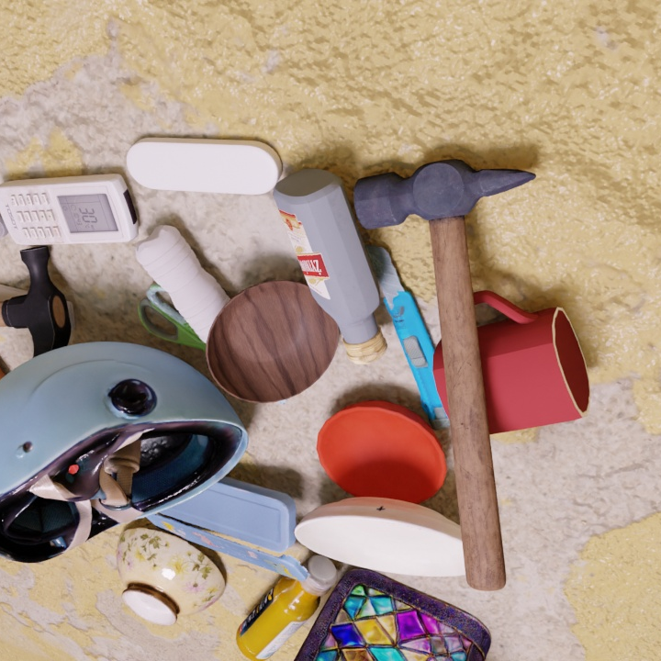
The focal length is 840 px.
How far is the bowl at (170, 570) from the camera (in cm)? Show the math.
Endpoints: (119, 576), (223, 576)
Physical size ≈ 12.4 cm
Size in the image = 223 − 119 = 104 px
Depth = focal length × physical size / size in the image = 840 × 12.4 / 104 = 100.2 cm
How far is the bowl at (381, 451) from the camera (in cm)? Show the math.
Endpoints: (317, 451), (444, 452)
Physical size ≈ 11.9 cm
Size in the image = √((444 − 317)² + (452 − 451)²) = 127 px
Depth = focal length × physical size / size in the image = 840 × 11.9 / 127 = 78.7 cm
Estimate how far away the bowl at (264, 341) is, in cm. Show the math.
Endpoints: (206, 341), (339, 341)
Physical size ≈ 11.7 cm
Size in the image = 339 − 206 = 133 px
Depth = focal length × physical size / size in the image = 840 × 11.7 / 133 = 73.9 cm
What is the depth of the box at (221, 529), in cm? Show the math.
Endpoints: (147, 517), (307, 573)
Physical size ≈ 18.2 cm
Size in the image = √((307 − 147)² + (573 − 517)²) = 170 px
Depth = focal length × physical size / size in the image = 840 × 18.2 / 170 = 89.9 cm
